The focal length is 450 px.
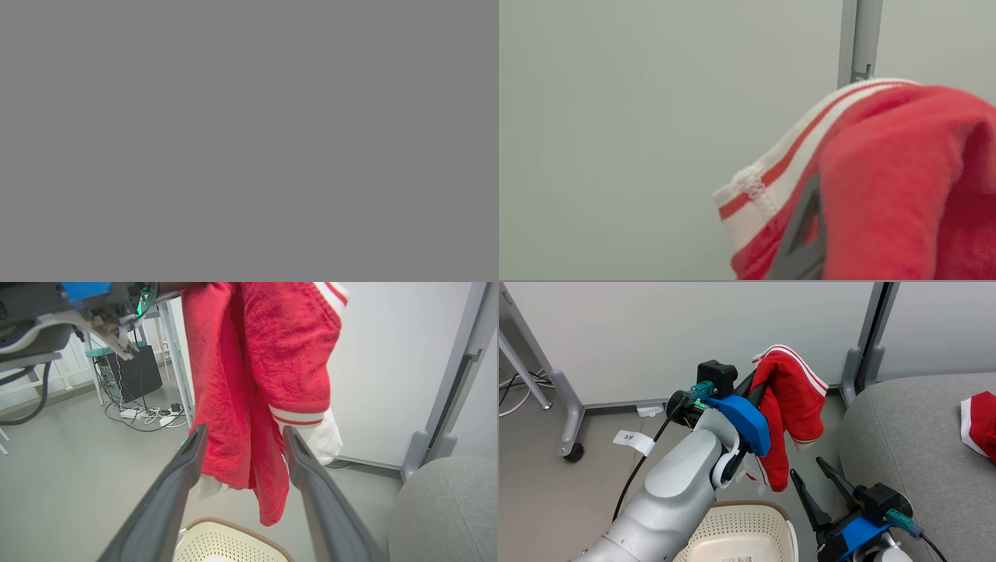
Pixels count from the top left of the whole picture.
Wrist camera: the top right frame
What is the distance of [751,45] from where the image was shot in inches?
25.93

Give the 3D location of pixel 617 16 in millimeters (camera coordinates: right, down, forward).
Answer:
(-150, -147, 582)

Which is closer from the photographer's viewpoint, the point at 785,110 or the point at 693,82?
the point at 693,82

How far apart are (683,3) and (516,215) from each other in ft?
1.118

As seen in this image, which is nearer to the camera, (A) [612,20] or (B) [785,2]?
(A) [612,20]

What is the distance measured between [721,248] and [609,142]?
265 mm

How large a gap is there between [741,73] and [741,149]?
0.403ft

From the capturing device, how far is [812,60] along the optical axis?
2.310 ft

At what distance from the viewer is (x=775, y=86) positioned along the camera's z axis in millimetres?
698

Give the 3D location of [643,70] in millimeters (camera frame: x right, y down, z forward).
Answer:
(-129, -89, 619)

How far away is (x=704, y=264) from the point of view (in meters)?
0.780

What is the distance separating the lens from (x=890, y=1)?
0.709m

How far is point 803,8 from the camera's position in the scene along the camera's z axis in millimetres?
664

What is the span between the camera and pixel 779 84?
69.9 cm

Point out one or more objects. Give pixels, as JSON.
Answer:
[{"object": "cloth", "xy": [964, 232]}]

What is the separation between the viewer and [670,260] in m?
0.750

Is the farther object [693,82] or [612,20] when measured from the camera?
[693,82]

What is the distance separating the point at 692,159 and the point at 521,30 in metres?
0.263
